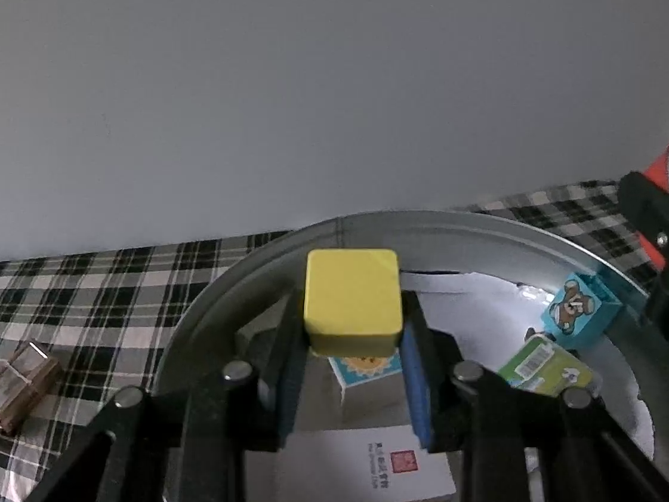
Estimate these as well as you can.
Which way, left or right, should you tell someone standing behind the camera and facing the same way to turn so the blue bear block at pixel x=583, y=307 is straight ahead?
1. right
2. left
1
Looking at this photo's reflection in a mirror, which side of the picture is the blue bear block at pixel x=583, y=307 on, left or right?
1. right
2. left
2
